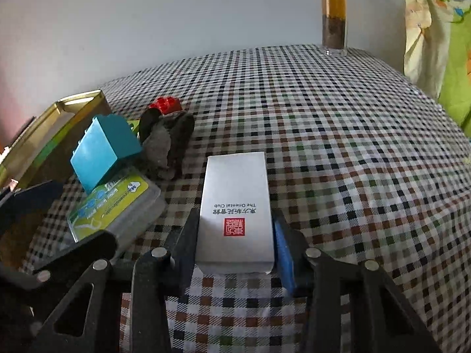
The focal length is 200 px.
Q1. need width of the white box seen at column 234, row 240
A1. 3.8cm

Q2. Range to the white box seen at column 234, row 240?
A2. 9.7cm

